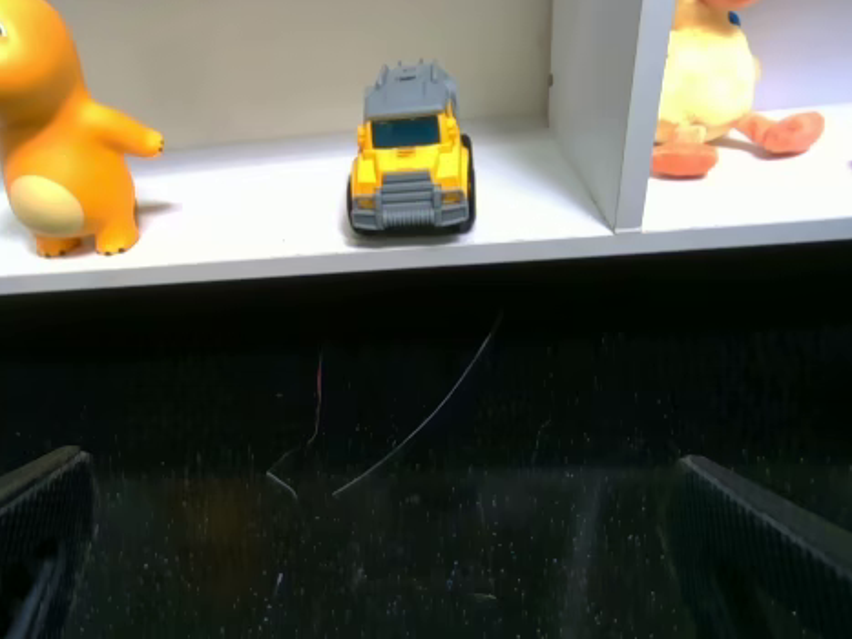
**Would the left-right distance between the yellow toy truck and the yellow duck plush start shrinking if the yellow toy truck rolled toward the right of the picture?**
yes

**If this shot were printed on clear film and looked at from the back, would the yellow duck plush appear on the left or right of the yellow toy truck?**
left

